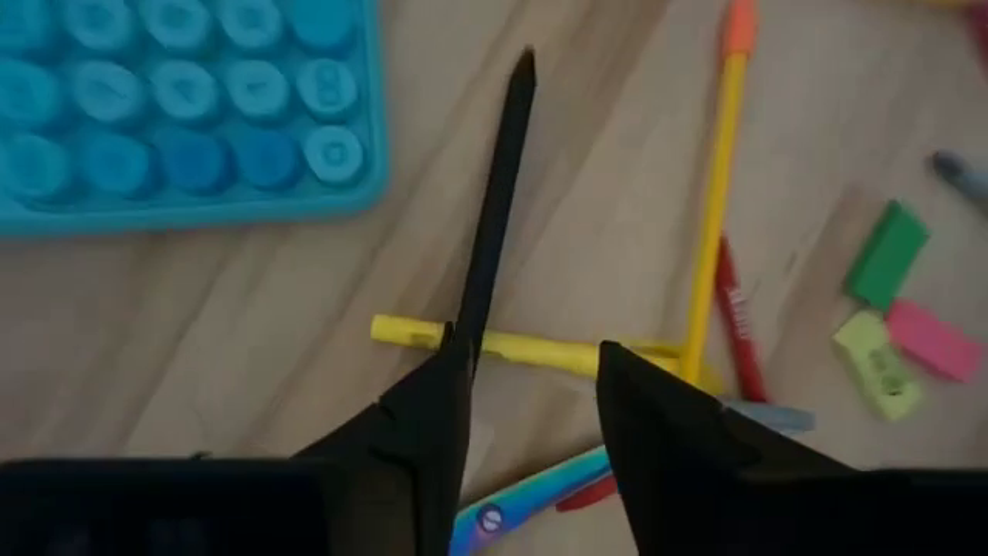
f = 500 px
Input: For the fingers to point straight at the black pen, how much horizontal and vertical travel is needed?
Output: left by 0.010 m / up by 0.017 m
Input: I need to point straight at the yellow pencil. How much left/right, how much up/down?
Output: right by 0.073 m / up by 0.025 m
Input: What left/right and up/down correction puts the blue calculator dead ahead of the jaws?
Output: left by 0.098 m / up by 0.054 m
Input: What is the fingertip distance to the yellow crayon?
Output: approx. 0.077 m
